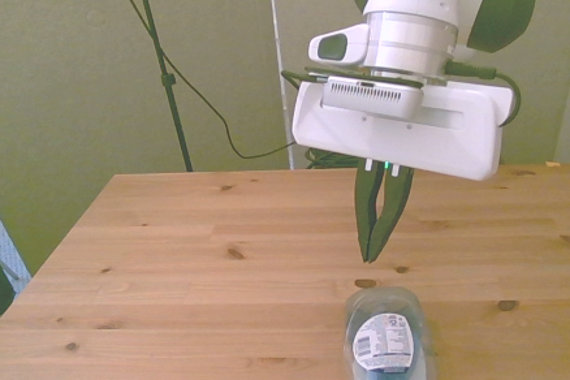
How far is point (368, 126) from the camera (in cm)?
46.7
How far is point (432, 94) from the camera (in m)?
0.438
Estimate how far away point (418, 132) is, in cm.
44.6
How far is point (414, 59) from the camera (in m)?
0.424
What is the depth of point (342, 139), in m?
0.480
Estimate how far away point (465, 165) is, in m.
0.430
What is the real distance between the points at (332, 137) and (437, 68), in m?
0.116
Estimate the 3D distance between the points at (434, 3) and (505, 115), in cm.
11.0
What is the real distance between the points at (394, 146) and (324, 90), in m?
0.092
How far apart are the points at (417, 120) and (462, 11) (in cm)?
13.9
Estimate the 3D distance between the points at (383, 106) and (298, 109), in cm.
8.7
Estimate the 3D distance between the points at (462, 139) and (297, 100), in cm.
16.6
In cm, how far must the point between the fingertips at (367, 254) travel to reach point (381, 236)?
2.5
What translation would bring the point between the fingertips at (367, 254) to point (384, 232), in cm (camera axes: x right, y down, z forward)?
1.6, -2.2, -0.9
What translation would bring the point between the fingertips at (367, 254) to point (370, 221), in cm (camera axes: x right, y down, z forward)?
0.2, -3.2, -1.6
